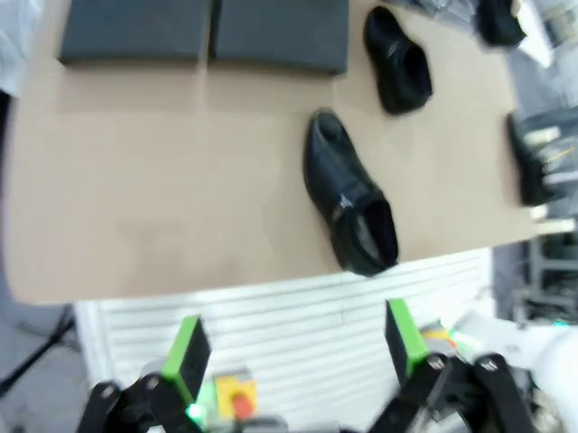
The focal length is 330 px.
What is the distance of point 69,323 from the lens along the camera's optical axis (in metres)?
0.867

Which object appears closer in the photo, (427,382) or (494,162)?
(427,382)

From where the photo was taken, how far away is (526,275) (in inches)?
85.00

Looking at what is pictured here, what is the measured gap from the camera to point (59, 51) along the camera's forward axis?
12.53 inches

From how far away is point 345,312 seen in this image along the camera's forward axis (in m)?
0.687

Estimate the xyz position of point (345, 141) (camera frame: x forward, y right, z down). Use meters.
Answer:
(0.500, 0.082, -0.128)

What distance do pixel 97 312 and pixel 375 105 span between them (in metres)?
0.643

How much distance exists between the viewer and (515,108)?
0.778m

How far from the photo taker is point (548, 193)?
2.212 ft

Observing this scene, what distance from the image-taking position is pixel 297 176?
1.671 feet

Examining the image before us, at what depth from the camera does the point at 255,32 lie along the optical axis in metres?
0.419

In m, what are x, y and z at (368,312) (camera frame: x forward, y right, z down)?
(0.709, 0.170, 0.204)

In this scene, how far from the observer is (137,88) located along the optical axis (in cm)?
42.1

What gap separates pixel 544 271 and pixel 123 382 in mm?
2832

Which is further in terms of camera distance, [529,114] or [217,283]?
[529,114]

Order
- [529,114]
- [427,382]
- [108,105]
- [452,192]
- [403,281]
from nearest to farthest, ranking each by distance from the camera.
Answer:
[427,382] → [108,105] → [452,192] → [403,281] → [529,114]

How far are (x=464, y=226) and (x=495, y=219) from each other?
0.131 meters

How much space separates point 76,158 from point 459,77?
821 mm

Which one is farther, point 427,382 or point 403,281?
point 403,281

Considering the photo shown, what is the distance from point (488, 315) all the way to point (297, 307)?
0.624 meters

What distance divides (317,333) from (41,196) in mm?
573

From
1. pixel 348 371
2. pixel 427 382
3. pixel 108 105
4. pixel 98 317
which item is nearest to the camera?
pixel 427 382

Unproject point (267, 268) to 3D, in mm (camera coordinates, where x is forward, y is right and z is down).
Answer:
(485, -38, 68)
